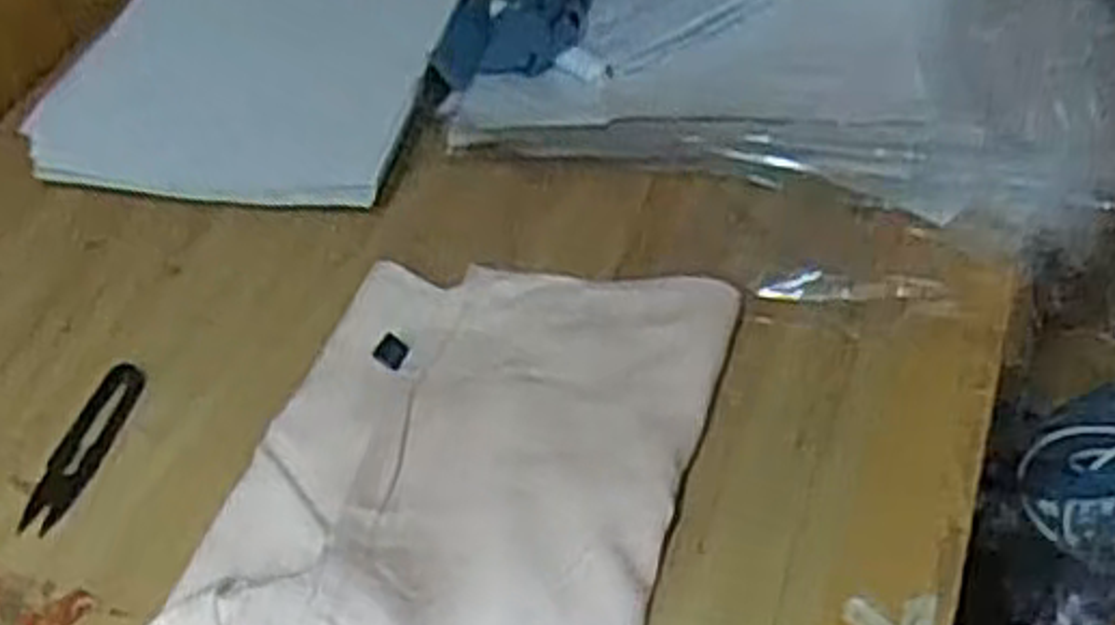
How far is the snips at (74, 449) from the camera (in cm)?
57.9
